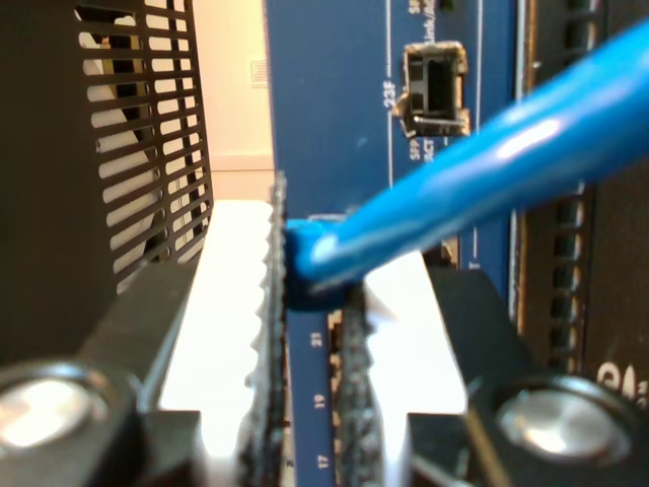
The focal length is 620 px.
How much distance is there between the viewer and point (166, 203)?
441 mm

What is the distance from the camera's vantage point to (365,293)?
88mm

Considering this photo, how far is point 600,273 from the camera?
0.106 m

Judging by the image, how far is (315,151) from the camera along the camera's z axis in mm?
117

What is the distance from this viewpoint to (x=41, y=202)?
30.0cm

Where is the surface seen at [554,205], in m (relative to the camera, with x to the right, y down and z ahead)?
(0.038, -0.006, 0.105)

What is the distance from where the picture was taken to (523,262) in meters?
0.109

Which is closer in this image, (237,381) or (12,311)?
(237,381)

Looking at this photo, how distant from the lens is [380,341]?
7.7 cm

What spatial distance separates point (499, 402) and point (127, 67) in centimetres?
37.1

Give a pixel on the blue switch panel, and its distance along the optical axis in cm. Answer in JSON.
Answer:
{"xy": [335, 100], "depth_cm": 11.3}

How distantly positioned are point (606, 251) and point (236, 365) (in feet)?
0.222

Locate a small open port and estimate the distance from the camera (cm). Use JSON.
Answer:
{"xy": [435, 85], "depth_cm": 11.0}

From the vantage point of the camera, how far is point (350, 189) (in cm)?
11.8

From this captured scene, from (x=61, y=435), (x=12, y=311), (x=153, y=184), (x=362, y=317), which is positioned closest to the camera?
(x=61, y=435)

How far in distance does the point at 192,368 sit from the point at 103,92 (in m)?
0.321

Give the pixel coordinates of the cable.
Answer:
(487, 153)

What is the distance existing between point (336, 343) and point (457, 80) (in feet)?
0.188

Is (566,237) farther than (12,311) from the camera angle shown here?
No

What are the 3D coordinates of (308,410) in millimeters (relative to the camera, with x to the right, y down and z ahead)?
(-5, 36, 134)
